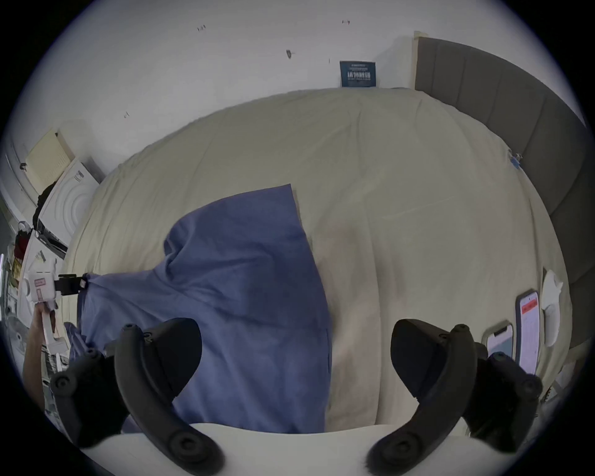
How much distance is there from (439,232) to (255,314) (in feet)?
0.746

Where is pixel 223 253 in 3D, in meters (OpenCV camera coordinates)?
(-0.089, 0.018, 0.198)

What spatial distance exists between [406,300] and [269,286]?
13.8 cm

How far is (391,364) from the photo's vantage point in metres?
0.117

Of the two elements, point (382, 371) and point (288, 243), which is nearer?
point (382, 371)

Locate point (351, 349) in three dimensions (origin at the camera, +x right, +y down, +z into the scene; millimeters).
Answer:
(48, 99, 132)

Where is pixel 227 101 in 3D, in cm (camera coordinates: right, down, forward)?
(-34.5, -67.2, 64.5)

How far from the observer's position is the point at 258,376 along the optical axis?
12.9cm

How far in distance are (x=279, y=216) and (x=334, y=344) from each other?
15.5 centimetres

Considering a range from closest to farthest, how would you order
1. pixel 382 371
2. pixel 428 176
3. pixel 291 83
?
pixel 382 371 < pixel 428 176 < pixel 291 83

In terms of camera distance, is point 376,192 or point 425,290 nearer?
point 425,290

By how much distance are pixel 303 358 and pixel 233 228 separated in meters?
0.170

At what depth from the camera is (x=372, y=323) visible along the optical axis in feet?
0.459

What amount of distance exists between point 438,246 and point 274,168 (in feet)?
0.833

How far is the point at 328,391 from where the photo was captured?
0.115 metres

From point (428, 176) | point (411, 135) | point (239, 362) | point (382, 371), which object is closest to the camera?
point (382, 371)

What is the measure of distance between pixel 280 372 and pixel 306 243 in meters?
0.133

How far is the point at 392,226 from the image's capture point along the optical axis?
0.182 meters

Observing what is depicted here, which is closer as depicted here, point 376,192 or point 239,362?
point 239,362

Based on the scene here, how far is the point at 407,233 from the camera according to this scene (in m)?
0.174

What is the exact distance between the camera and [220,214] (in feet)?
0.750

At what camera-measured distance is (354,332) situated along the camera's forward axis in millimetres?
139

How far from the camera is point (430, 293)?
0.460 feet
